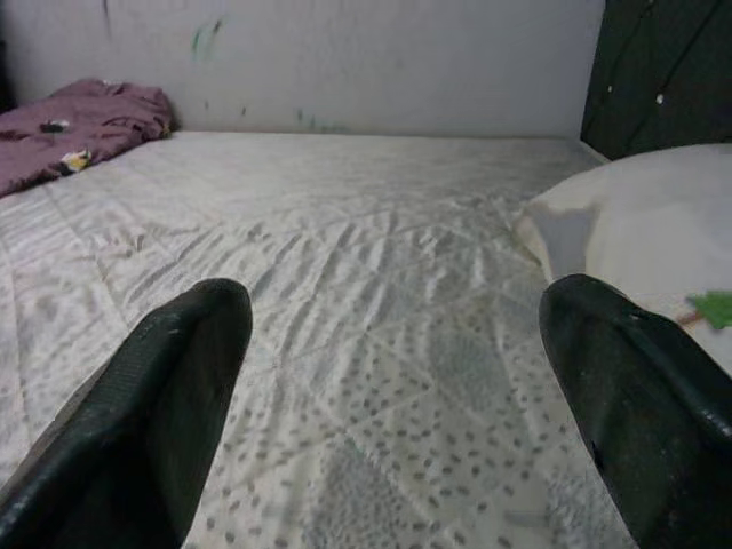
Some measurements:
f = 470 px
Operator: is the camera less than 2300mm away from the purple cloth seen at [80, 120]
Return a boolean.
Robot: True
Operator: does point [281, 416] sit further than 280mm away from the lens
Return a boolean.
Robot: True
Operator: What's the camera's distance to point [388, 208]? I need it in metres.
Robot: Around 0.825m.
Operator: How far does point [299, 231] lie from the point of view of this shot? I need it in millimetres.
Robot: Around 732mm.
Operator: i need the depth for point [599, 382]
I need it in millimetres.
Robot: Around 79mm.
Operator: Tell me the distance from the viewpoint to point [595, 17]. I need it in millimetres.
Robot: Around 1212mm.
